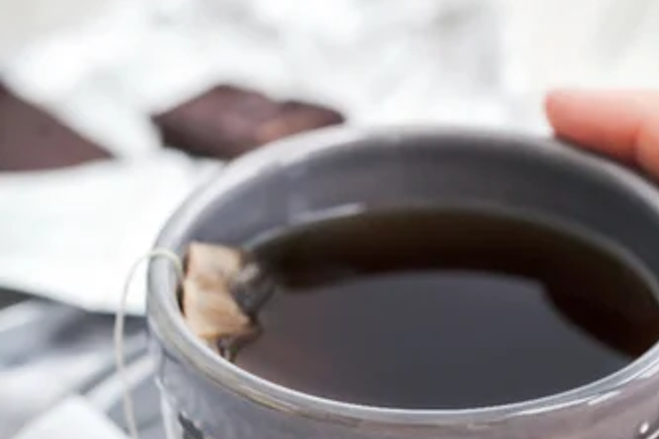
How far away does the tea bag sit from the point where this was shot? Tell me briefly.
I'd say 418 mm.
